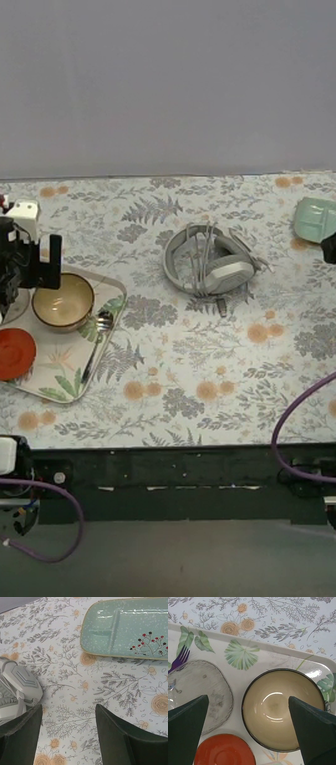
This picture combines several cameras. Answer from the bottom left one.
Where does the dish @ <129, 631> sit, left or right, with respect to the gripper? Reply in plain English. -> With the gripper as reference, the dish @ <129, 631> sits to the right.
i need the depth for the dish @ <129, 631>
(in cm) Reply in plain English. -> Seen from the camera, the dish @ <129, 631> lies at a depth of 32 centimetres.
